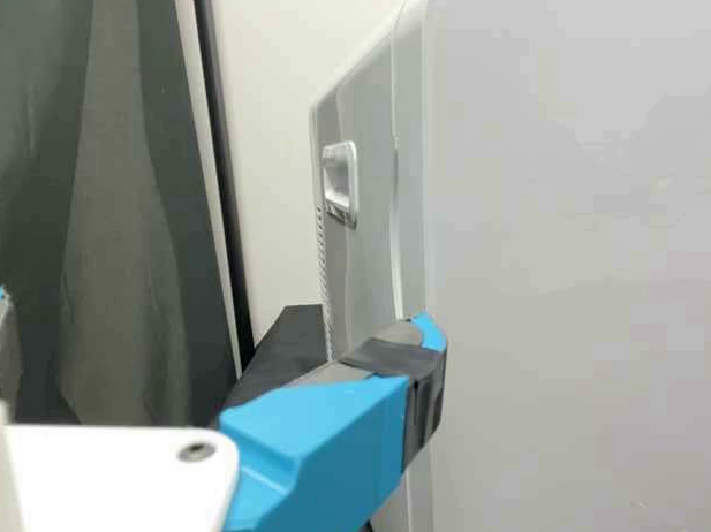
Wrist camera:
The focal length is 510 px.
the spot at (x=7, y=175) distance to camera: 72 cm
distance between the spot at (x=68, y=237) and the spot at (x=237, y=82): 33 cm
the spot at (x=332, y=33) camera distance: 78 cm
